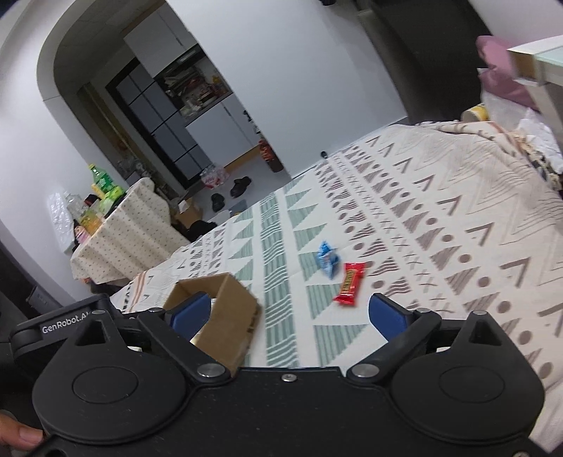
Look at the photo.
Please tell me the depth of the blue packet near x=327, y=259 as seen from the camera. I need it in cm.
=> 41.5 centimetres.
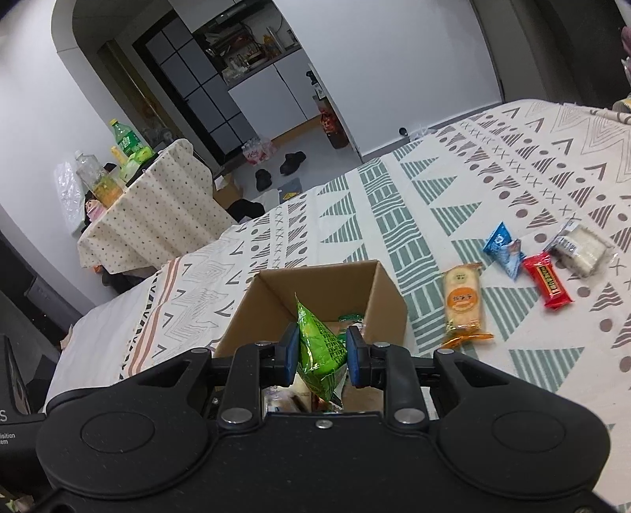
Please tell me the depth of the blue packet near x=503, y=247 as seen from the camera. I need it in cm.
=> 27.7 centimetres.
